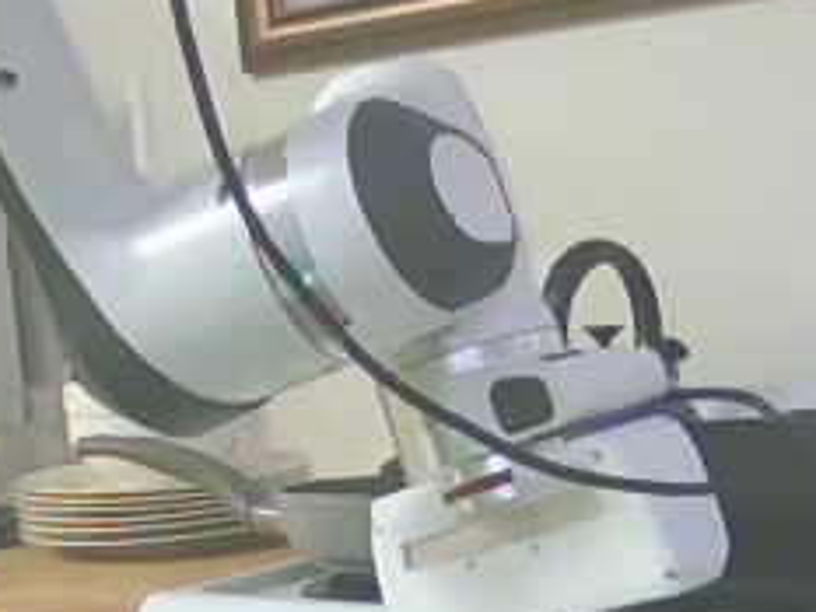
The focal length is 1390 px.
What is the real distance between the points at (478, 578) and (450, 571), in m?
0.019
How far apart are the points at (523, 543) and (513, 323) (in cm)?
9.5
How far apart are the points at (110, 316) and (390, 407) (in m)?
0.129
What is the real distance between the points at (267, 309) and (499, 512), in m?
0.150
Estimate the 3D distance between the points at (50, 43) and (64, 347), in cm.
11.3
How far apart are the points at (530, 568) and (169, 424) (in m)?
0.162
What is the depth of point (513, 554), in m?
0.613
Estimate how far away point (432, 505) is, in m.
0.644
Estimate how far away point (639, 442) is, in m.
0.558
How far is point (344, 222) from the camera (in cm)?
49.7
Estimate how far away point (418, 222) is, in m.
0.503
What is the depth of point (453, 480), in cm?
61.3
